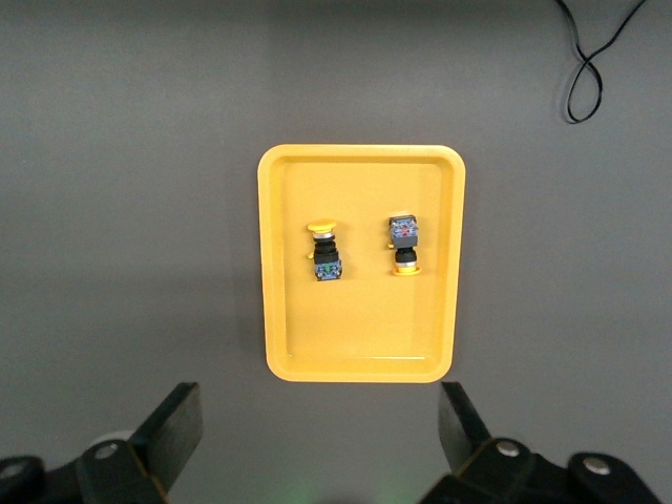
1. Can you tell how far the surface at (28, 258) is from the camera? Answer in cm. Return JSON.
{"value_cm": 59.0}
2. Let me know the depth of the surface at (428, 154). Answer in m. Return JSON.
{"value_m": 0.519}
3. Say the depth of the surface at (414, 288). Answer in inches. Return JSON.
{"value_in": 23.0}
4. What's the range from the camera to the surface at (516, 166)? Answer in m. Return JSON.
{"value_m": 0.542}
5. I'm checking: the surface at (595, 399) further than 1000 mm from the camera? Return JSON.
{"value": false}
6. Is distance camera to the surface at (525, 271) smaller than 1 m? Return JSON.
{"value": true}
